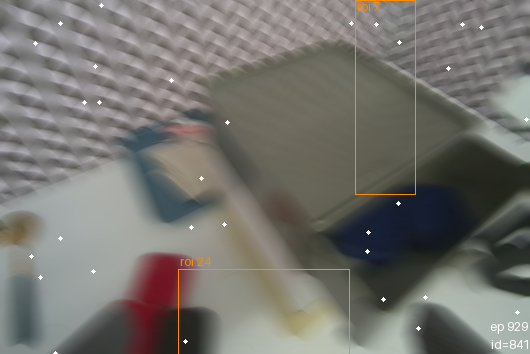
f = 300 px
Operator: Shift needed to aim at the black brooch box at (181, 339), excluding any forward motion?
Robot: 8.3 centimetres to the left; 24.4 centimetres down
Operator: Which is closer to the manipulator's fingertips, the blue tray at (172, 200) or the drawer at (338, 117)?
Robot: the drawer
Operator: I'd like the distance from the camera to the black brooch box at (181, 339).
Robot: approx. 33.0 centimetres
